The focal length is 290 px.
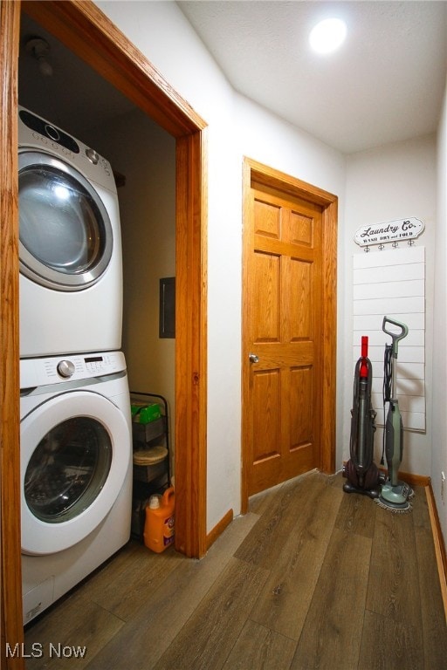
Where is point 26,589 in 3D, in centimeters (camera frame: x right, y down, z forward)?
(-68, 88, 100)

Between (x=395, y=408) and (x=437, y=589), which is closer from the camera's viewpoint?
(x=437, y=589)

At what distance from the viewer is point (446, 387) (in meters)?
1.41

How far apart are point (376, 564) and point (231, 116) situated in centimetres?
243

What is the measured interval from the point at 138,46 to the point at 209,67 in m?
0.54

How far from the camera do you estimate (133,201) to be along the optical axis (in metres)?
1.83

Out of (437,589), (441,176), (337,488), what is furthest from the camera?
(337,488)

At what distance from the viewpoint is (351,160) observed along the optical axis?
2326mm

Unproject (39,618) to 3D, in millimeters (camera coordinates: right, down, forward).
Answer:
(-686, 1057, 1086)

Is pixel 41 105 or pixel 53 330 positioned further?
pixel 41 105

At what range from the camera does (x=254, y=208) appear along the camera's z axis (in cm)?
190

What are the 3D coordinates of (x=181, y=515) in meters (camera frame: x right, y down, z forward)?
(-0.21, 0.89, 1.43)

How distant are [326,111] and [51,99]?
1686 mm

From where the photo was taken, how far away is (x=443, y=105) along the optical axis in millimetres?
1593

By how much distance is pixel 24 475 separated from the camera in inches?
38.3

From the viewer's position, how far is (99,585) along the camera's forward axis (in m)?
1.24

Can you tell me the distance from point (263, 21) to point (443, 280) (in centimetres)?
149

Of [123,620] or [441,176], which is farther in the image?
[441,176]

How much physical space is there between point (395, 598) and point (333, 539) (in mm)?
371

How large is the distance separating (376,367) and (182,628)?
1.95 metres

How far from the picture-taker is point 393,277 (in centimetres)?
217

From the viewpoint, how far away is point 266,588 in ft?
4.05

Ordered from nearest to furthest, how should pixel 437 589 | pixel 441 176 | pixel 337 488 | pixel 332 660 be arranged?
pixel 332 660 < pixel 437 589 < pixel 441 176 < pixel 337 488
